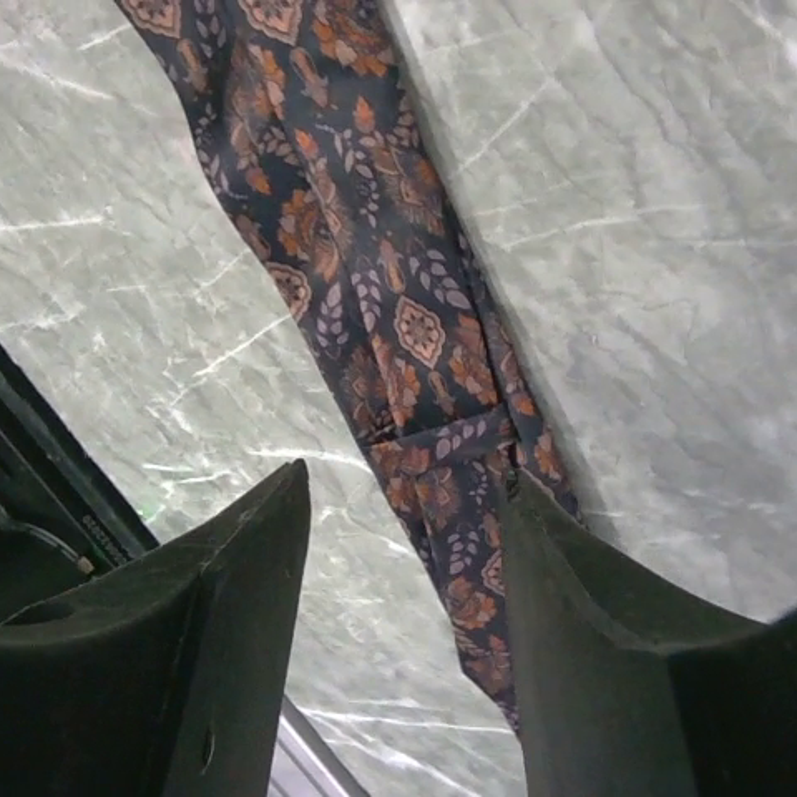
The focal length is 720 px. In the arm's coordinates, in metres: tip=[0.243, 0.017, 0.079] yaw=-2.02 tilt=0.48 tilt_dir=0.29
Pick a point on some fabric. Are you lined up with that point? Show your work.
Fabric: at (281, 67)
Going straight down, the gripper lands at: (484, 353)
Error right in the image ≈ -0.054 m
Error up in the image ≈ 0.073 m
Image right, in the arm's axes = (cos(yaw), sin(yaw)) = (cos(-2.02), sin(-2.02)) = (-0.434, -0.901)
Image up, in the arm's axes = (-sin(yaw), cos(yaw)) = (0.901, -0.434)
Move = error right · image right + error up · image up = -0.054 · (-0.434, -0.901) + 0.073 · (0.901, -0.434) = (0.089, 0.017) m
New position = tip + move = (0.243, 0.017) + (0.089, 0.017) = (0.332, 0.034) m
Length of the move = √(0.089² + 0.017²) = 0.091 m
Lined up (within 0.02 m)? 0.091 ≥ 0.02, so no
